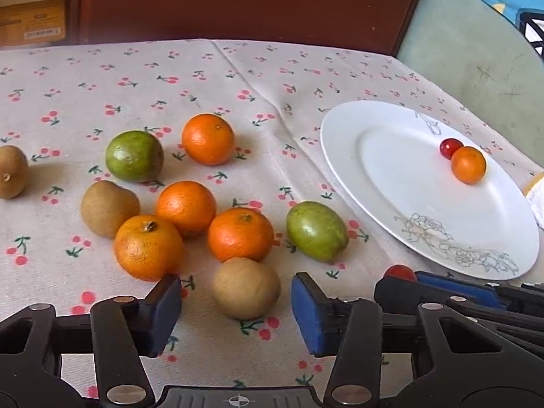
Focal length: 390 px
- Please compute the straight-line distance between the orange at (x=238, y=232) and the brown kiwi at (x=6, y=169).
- About 12.4 centimeters.
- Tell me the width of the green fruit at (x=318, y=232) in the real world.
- About 3.5 centimeters.
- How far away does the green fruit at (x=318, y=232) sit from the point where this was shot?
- About 19.3 centimeters.
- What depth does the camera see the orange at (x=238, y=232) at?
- About 17.7 centimeters.
